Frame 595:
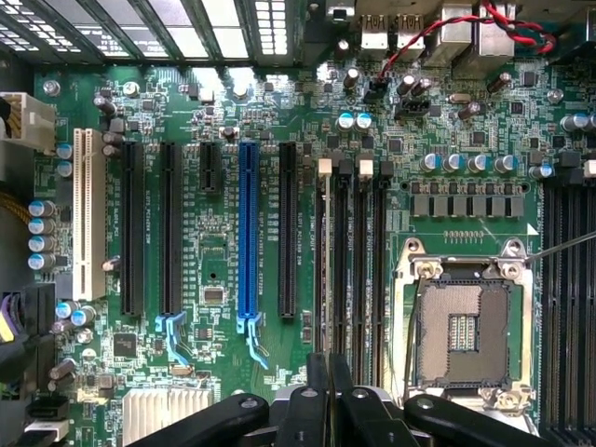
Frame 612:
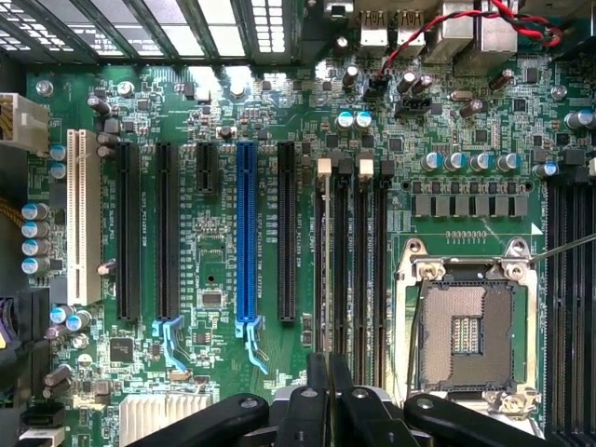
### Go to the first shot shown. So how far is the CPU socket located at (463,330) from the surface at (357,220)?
Looks like 8.4 cm.

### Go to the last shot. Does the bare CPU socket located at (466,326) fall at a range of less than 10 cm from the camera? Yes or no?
no

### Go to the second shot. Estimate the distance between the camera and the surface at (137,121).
Somewhere near 19.1 cm.

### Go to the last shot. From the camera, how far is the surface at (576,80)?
The camera is 19.5 cm from the surface at (576,80).

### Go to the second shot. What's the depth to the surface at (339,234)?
19.2 cm, roughly.

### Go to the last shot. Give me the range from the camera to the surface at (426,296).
Depth: 19.3 cm.

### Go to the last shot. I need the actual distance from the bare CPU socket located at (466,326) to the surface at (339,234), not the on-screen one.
My estimate is 8.4 cm.

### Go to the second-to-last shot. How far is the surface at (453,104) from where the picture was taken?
Estimated at 19.8 cm.

